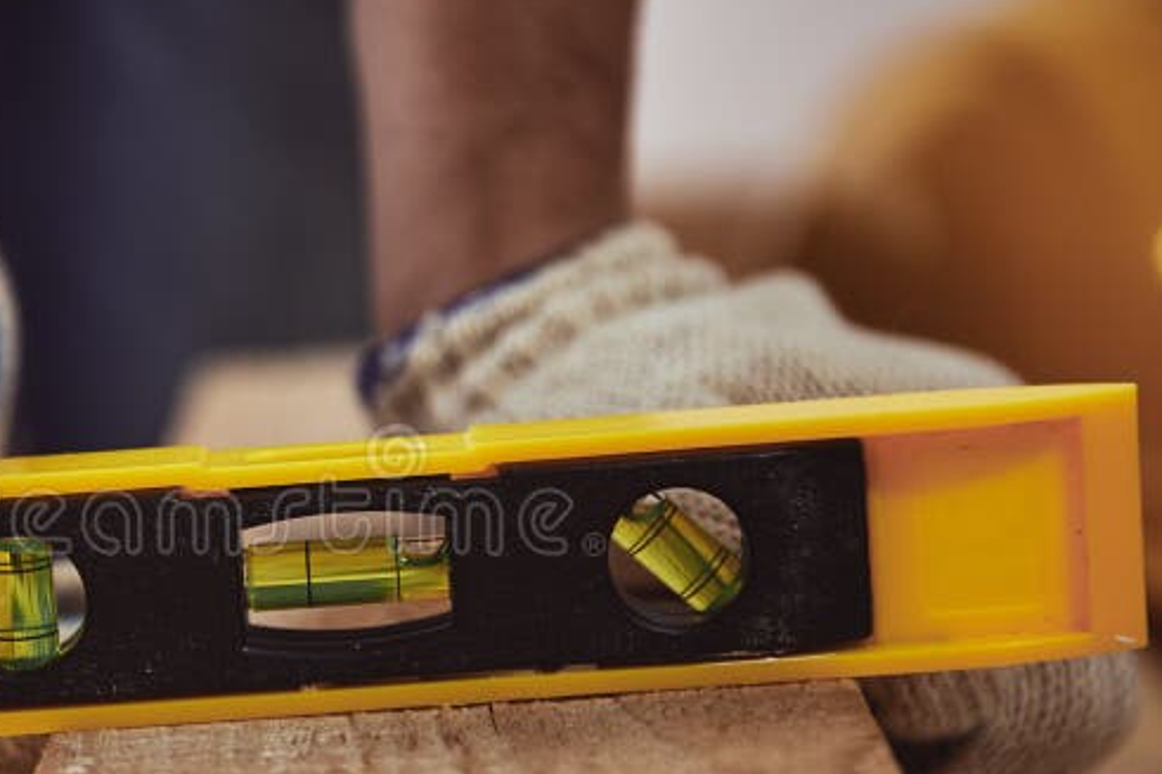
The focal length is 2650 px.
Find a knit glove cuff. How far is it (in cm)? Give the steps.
Pixel: (521, 327)
Endpoints: (365, 398), (696, 256)
Span in the image = sqrt((696 - 365)^2 + (398 - 256)^2) = 360 px
Physical span: about 6.3 cm
Distance from the camera = focal length * physical span / span in the image = 2650 * 6.3 / 360 = 46.4 cm
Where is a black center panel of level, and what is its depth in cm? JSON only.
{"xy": [207, 604], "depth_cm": 38.0}
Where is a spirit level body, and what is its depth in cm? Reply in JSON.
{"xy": [933, 573], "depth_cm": 37.6}
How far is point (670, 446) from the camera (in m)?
0.38
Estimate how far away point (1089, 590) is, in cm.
37.2
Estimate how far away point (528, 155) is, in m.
0.50
